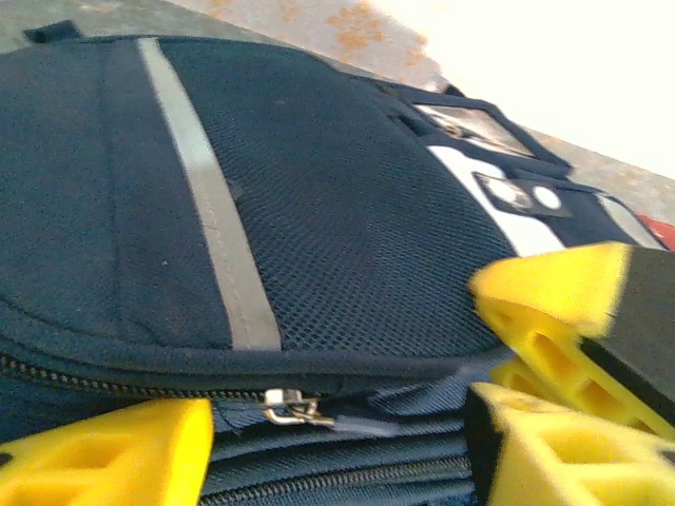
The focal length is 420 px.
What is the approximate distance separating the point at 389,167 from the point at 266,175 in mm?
48

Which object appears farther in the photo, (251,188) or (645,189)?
(645,189)

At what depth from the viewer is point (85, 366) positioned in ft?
0.243

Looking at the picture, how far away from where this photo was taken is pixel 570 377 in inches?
3.82

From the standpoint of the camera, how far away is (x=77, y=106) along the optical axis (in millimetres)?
120

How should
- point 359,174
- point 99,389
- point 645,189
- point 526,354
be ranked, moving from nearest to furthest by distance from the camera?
point 99,389 < point 526,354 < point 359,174 < point 645,189

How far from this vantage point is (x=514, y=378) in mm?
113

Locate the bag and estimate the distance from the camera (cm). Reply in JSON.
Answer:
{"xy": [348, 242], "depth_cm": 11.4}

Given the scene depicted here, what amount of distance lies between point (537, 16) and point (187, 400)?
19.27 inches

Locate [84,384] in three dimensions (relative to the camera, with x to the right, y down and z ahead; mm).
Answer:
(-46, 24, 76)

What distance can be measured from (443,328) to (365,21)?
0.416 meters

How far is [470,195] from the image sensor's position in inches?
5.85

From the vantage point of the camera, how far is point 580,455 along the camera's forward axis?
7.1 centimetres

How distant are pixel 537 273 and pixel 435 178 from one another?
54 millimetres

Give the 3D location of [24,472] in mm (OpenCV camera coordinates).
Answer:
(-45, 32, 60)

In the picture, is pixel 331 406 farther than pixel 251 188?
No

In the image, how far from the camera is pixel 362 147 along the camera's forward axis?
15.3 centimetres

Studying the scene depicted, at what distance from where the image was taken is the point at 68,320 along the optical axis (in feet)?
0.248
